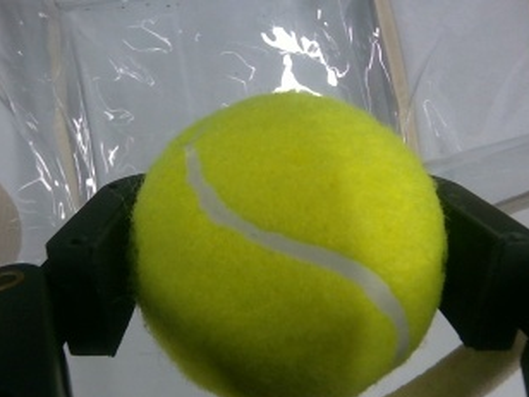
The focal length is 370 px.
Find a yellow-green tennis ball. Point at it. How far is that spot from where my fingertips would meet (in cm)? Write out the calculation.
Where the fingertips would meet: at (279, 227), depth ~ 11.2 cm
Yellow-green tennis ball: at (289, 232), depth ~ 6.7 cm
Ahead = object depth - fingertip depth = 6.7 - 11.2 = -4.5 cm
Right of the fingertips ~ -0.2 cm
Down from the fingertips ~ -0.2 cm
Distance = sqrt(ahead**2 + right**2 + down**2) = sqrt((-4.5)**2 + (-0.2)**2 + (-0.2)**2) = 4.5 cm
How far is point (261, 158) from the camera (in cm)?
7.2
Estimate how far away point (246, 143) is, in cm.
7.5
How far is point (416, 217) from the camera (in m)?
0.07
